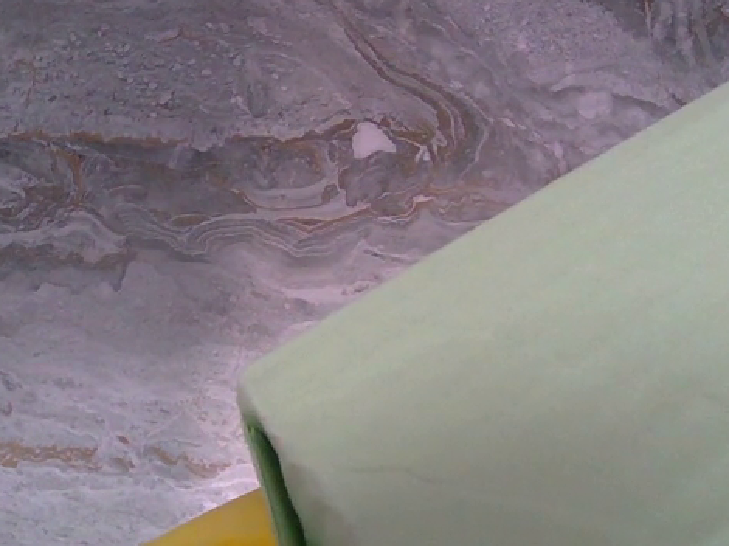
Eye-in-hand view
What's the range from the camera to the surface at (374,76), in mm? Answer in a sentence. The depth of the surface at (374,76) is 300 mm.
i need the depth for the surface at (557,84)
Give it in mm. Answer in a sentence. The z-distance from the camera to the surface at (557,84) is 332 mm.
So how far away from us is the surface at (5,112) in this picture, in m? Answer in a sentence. The surface at (5,112) sits 0.250 m from the camera.
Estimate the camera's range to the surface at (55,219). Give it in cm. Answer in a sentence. Measured from the camera, the surface at (55,219) is 25.1 cm away.
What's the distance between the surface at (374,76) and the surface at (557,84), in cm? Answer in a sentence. A straight line from the surface at (374,76) to the surface at (557,84) would be 10.5 cm long.
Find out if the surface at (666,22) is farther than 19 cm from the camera Yes.
